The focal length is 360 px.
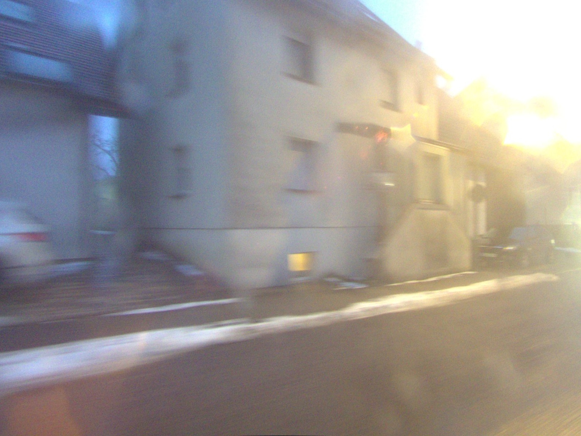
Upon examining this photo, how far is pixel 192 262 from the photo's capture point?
8.75 meters

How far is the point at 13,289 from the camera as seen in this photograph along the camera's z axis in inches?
238

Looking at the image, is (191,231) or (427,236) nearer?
(191,231)

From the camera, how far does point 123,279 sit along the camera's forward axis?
7217 millimetres

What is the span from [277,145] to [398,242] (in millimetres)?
3874

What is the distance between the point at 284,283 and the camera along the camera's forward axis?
27.8ft

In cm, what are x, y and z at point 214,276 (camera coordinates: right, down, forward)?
(-169, 124, 790)

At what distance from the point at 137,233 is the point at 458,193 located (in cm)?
1068

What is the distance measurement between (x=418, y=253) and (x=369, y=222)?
1635 millimetres

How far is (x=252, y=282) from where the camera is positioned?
26.1 ft

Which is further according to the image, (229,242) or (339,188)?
(339,188)

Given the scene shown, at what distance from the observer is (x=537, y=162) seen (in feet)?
71.5

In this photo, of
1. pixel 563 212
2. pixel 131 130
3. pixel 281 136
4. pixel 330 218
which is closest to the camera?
pixel 281 136

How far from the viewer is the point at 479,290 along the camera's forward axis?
837 cm

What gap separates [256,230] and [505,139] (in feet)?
70.3

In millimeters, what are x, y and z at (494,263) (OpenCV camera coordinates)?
(7091, 1520, 12605)

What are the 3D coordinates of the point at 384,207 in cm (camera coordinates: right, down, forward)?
(225, -24, 866)

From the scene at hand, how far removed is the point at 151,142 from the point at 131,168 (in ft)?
7.33

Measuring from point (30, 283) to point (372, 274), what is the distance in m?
6.97

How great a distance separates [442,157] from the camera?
1071 centimetres

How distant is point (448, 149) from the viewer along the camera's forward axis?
36.2 ft

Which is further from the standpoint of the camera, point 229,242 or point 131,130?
point 131,130

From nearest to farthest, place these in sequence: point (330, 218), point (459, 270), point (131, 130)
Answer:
1. point (330, 218)
2. point (459, 270)
3. point (131, 130)
